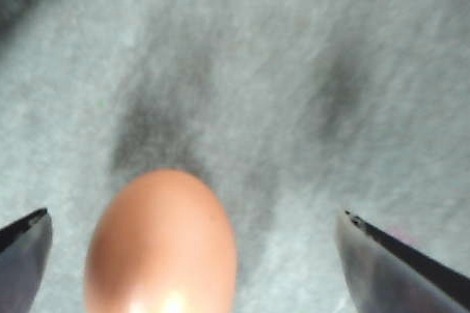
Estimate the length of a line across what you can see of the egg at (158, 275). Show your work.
Actual size ≈ 4.1 cm
Edge pixels: (84, 275), (236, 275)
Apparent size = 236 - 84 = 152 px
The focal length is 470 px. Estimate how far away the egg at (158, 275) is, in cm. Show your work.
Depth = focal length × actual size / apparent size = 470 × 4.1 / 152 = 12.7 cm
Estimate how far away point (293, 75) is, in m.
0.148
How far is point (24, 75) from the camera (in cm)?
15.5
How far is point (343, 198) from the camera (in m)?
0.149
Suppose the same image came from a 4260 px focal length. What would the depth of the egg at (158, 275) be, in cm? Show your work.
Depth = focal length × actual size / apparent size = 4260 × 4.1 / 152 = 114.9 cm
